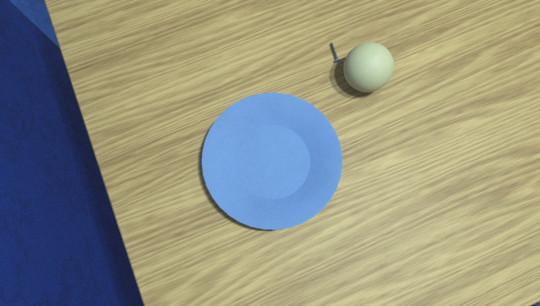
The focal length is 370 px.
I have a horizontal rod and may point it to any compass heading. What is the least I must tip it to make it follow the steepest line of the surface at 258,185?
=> 0 deg
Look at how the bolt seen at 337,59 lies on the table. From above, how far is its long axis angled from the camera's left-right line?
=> 75 deg
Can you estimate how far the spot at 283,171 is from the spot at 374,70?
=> 15.1 cm
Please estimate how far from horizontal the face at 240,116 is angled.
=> 25 deg
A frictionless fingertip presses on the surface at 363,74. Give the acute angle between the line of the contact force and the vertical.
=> 49 deg
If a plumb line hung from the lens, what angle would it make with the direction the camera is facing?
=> 14 deg
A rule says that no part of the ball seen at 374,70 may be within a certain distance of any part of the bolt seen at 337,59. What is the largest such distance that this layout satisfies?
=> 1.3 cm
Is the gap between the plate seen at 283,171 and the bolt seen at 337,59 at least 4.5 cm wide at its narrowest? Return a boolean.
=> true
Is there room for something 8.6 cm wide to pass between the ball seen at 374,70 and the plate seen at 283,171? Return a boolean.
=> false
